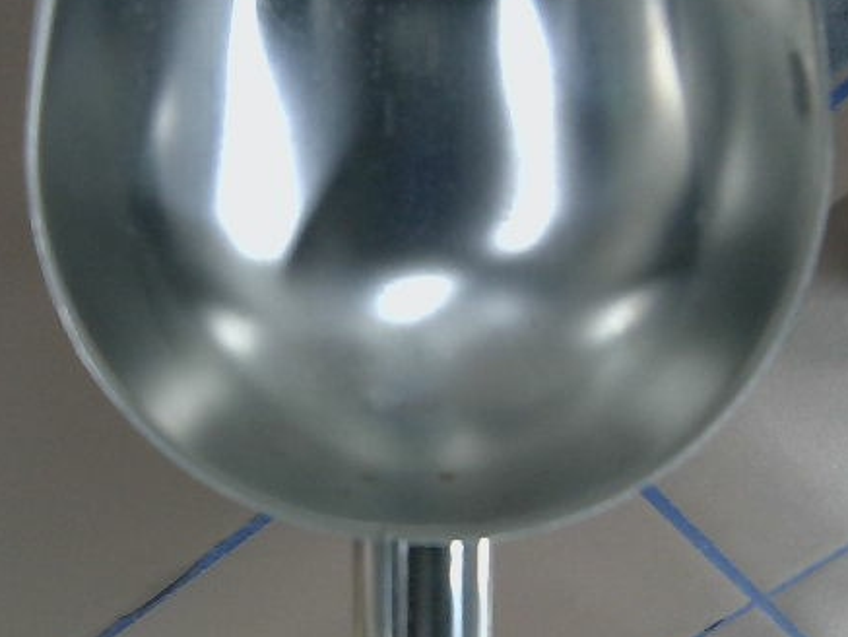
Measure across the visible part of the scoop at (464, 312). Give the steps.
Actual size ≈ 11.7 cm
Edges: (61, 312), (788, 312)
Size in pixels = 788 − 61 = 727 px
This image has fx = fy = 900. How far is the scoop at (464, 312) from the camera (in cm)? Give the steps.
Distance = focal length × actual size ÷ size in pixels = 900 × 11.7 ÷ 727 = 14.5 cm
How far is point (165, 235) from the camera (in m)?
0.14
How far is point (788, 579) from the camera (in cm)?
67.2
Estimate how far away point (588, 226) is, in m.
0.14
